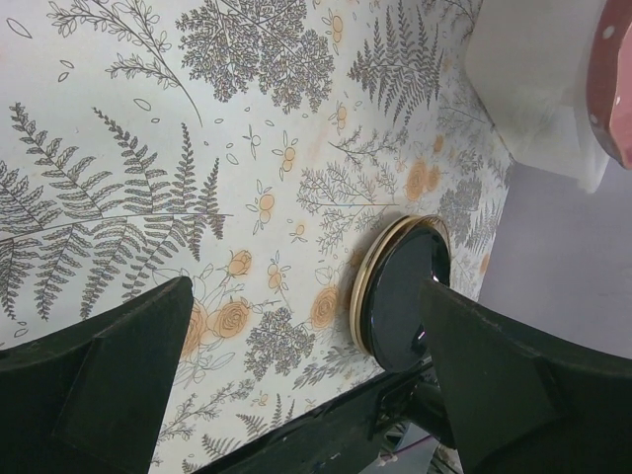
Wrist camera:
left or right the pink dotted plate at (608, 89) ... Right
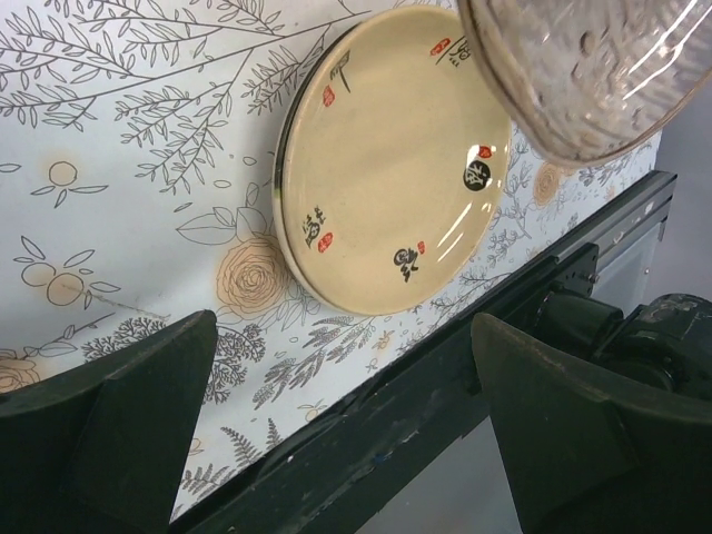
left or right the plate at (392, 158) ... Right
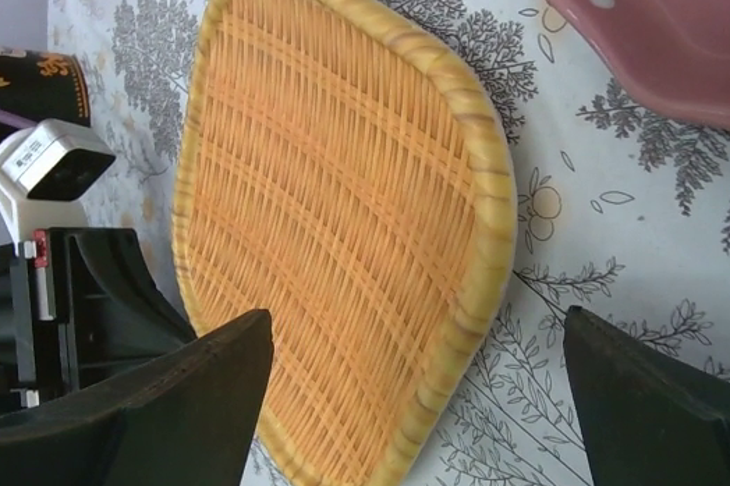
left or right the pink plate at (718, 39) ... Right
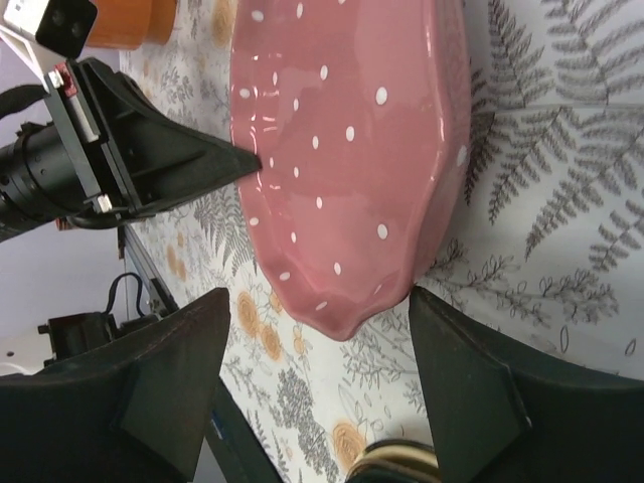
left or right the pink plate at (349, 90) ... Right
